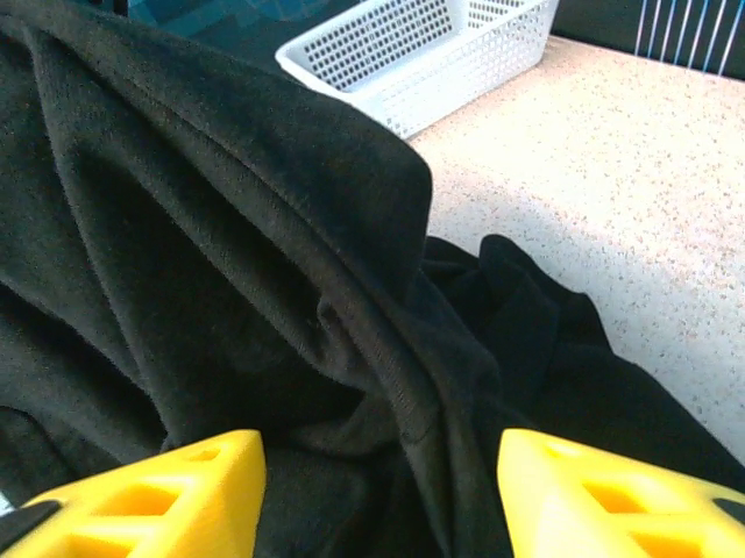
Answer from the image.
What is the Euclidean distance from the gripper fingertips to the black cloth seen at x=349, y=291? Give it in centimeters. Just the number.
3.4
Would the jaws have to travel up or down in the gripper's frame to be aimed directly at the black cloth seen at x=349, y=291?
up
